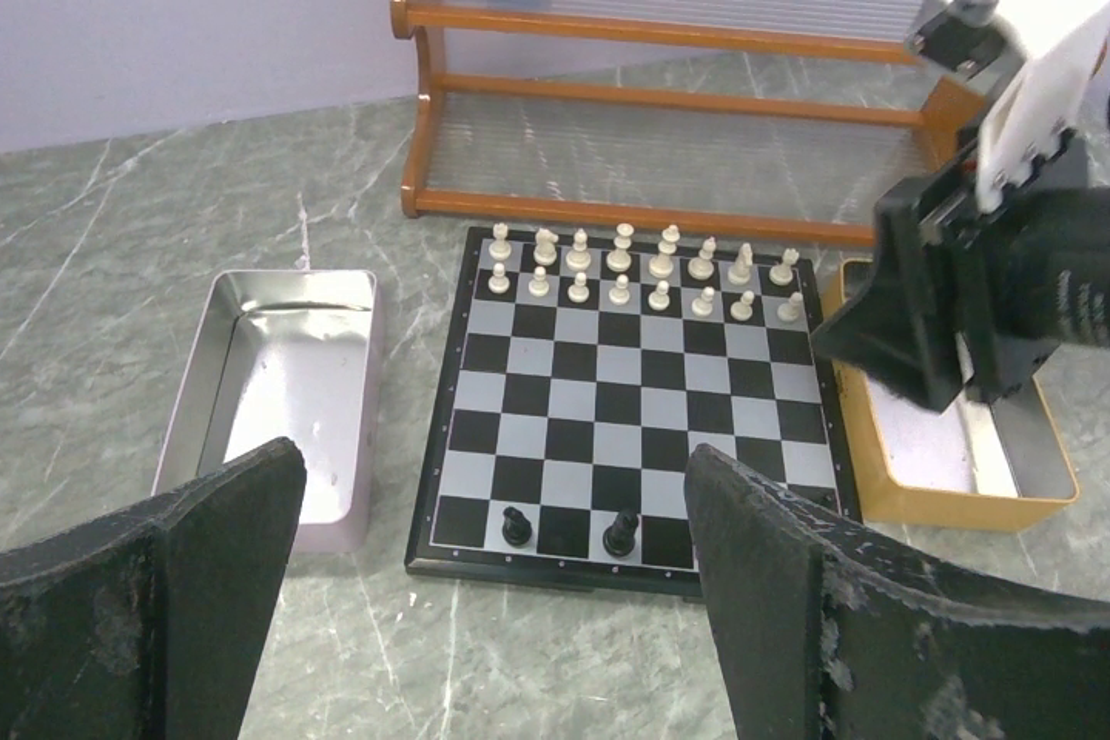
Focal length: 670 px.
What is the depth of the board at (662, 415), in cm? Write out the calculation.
True span ~ 27.9 cm
Opposite edges: (436, 398), (844, 429)
Span in the image = sqrt((844 - 436)**2 + (429 - 398)**2) = 409 px
Distance from the camera = focal length * true span / span in the image = 670 * 27.9 / 409 = 45.7 cm
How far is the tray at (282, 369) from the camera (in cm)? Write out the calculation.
True span ~ 12.8 cm
Opposite edges: (178, 398), (373, 415)
Span in the image = sqrt((373 - 178)**2 + (415 - 398)**2) = 196 px
Distance from the camera = focal length * true span / span in the image = 670 * 12.8 / 196 = 43.8 cm
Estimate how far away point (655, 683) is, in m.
0.376
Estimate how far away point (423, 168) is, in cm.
57.9
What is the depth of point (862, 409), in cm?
43.5
